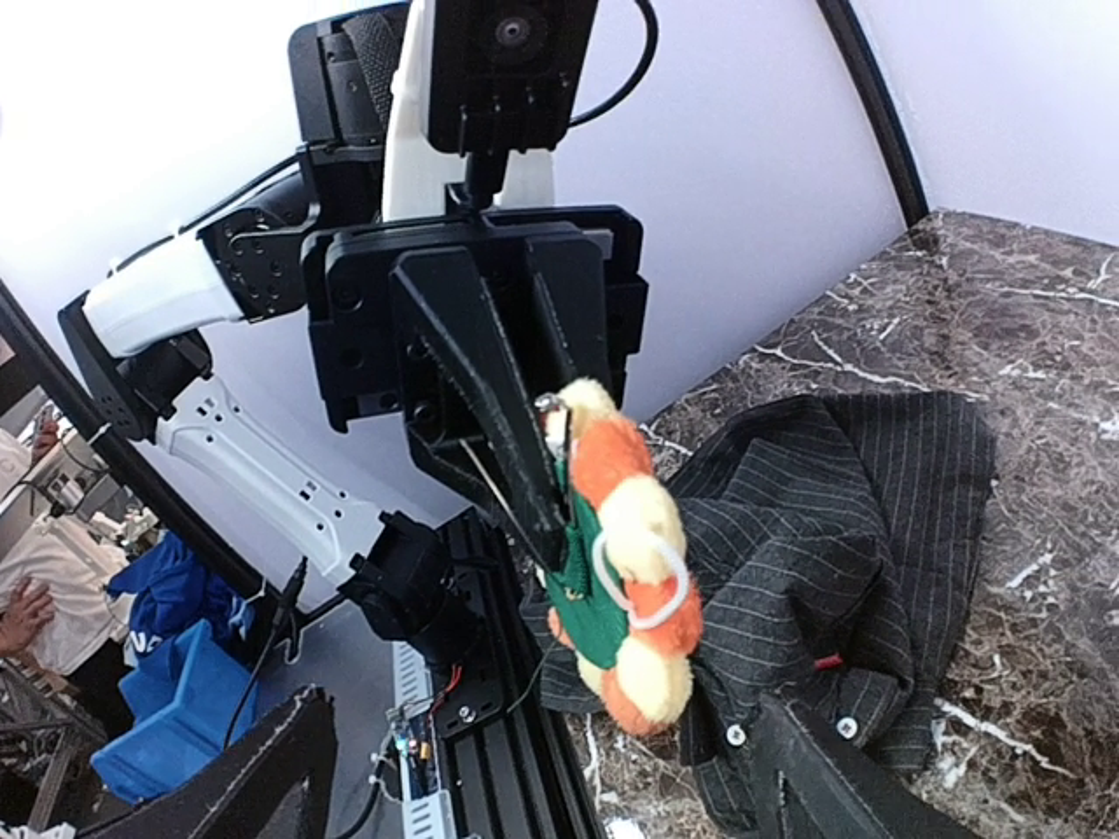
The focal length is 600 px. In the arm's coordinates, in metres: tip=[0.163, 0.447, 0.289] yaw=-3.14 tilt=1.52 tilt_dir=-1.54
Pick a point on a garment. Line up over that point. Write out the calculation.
Garment: pixel (833, 511)
Going straight down, the gripper lands: below the image
Offset right in the image ≈ 0.098 m
Offset up in the image ≈ 0.240 m
Image right, in the arm's axes = (cos(yaw), sin(yaw)) = (cos(-3.14), sin(-3.14)) = (-1.000, -0.002)
Image up, in the arm's axes = (-sin(yaw), cos(yaw)) = (0.002, -1.000)
Move = offset right × image right + offset up × image up = 0.098 × (-1.000, -0.002) + 0.240 × (0.002, -1.000) = (-0.098, -0.240) m
Target = tip + move = (0.163, 0.447) + (-0.098, -0.240) = (0.065, 0.207) m
Length of the move = √((-0.098)² + (-0.240)²) = 0.259 m
Lined up already (within 0.02 m)? 0.259 ≥ 0.02, so no
